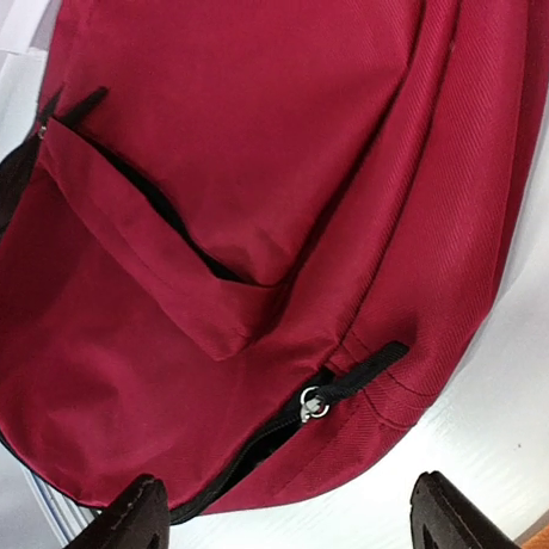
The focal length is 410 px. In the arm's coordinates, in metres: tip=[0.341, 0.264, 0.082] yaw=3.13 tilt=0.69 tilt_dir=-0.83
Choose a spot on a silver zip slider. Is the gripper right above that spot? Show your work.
Silver zip slider: pixel (314, 408)
Spot straight below the gripper: (387, 417)
Error right in the picture ≈ -0.027 m
Error up in the picture ≈ 0.004 m
Picture right, in the arm's axes = (cos(yaw), sin(yaw)) = (cos(3.13), sin(3.13)) = (-1.000, 0.012)
Picture up, in the arm's axes = (-sin(yaw), cos(yaw)) = (-0.012, -1.000)
Move = error right × picture right + error up × picture up = -0.027 × (-1.000, 0.012) + 0.004 × (-0.012, -1.000) = (0.027, -0.004) m
Goal = tip + move = (0.341, 0.264) + (0.027, -0.004) = (0.368, 0.260) m
Length of the move = √(0.027² + (-0.004)²) = 0.027 m
Lined up (within 0.02 m)? 0.027 ≥ 0.02, so no
